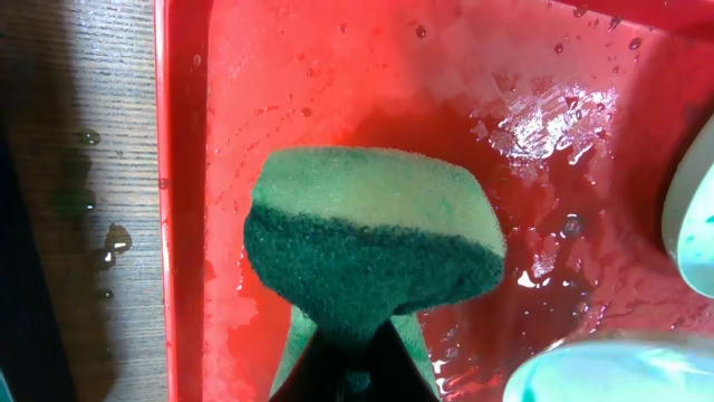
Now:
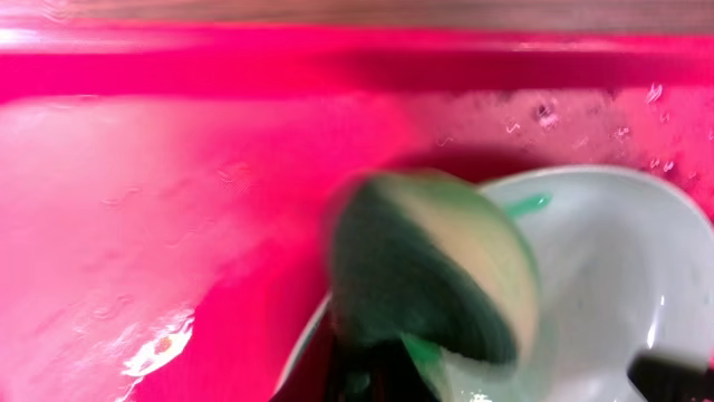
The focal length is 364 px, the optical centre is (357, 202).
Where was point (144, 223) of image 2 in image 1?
[326, 55]
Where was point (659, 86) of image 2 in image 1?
out of view
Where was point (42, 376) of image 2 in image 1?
[222, 158]
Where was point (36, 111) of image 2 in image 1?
out of view
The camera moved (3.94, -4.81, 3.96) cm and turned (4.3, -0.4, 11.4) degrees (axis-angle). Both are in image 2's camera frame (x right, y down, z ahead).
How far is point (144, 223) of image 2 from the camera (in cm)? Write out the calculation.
Match in image 1: (326, 55)
Lens distortion: small
Without the rotation = (326, 55) rotated by (-4.3, 0.4, -11.4) degrees = (304, 94)
Parallax in x = 304 − 144 = 160 px
Pixels from centre = 304 − 357 = -53 px
Depth = (focal length × move right − pixels from centre × move ahead) ÷ parallax = (364 × 3.94 − (-53) × 3.96) ÷ 160 = (1434.16 − (-209.88)) ÷ 160 = 1644.04 ÷ 160 = 10.3 cm
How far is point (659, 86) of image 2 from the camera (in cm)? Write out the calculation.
Match in image 1: out of view, so can't triangulate
Estimated depth ≈ 12.9 cm
